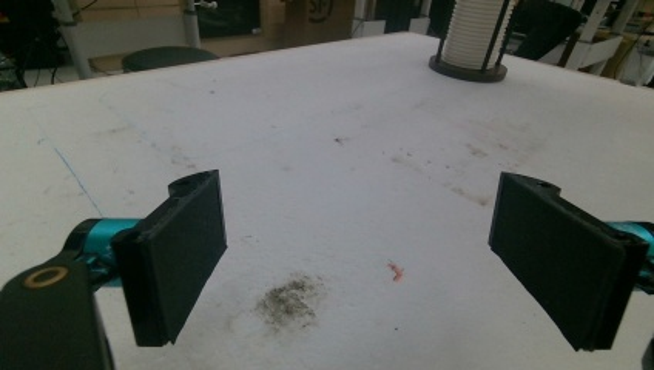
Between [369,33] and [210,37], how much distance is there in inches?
46.52

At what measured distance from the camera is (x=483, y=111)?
360mm

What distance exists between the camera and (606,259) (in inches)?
2.48

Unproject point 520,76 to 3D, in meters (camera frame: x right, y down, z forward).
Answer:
(0.289, -0.162, 0.496)

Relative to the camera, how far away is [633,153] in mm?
307

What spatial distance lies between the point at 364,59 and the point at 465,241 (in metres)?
0.381

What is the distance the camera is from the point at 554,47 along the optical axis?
263.2cm

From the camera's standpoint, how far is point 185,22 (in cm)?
180.1

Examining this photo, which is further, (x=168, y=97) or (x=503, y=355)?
(x=168, y=97)

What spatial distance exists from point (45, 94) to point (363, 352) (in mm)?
358

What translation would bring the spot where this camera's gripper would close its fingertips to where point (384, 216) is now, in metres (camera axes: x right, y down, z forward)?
(0.025, 0.012, 0.089)

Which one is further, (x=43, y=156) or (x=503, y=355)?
(x=43, y=156)

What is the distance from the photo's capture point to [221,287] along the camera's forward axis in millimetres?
152

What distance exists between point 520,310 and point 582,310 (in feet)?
0.324

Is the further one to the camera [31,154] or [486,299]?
[31,154]

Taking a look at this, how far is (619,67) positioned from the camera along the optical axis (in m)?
2.440

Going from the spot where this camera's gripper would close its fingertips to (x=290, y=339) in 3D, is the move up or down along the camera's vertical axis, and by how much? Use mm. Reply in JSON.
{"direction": "down", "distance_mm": 55}

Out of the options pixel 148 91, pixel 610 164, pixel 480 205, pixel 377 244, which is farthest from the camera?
pixel 148 91

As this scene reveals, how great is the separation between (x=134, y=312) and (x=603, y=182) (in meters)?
0.317

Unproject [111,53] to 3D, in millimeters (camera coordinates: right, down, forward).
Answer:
(-1094, -670, 1688)

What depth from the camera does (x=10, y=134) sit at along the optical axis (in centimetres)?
24.4

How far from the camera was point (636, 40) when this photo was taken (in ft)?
7.636

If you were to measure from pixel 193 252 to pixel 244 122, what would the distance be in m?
0.227

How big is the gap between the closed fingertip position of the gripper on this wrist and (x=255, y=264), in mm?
75

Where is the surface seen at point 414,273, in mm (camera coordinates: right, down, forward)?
(44, 44, 168)

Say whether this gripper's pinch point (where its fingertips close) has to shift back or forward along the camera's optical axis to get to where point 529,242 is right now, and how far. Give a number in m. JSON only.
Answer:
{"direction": "back", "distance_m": 0.028}

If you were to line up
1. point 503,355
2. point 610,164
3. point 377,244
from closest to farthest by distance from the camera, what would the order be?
point 503,355
point 377,244
point 610,164
